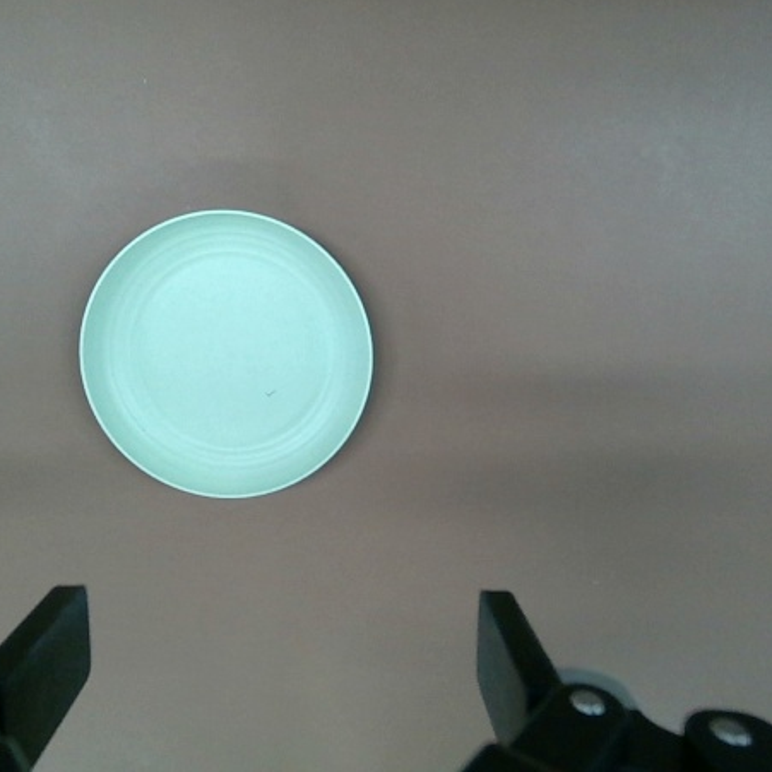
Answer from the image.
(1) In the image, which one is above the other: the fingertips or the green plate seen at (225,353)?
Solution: The green plate seen at (225,353)
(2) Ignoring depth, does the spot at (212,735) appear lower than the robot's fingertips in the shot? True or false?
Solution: True
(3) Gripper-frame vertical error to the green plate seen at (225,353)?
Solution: Up: 0.025 meters
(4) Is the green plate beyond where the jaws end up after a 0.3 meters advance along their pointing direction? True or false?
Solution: True
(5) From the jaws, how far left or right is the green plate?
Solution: Left: 0.072 meters
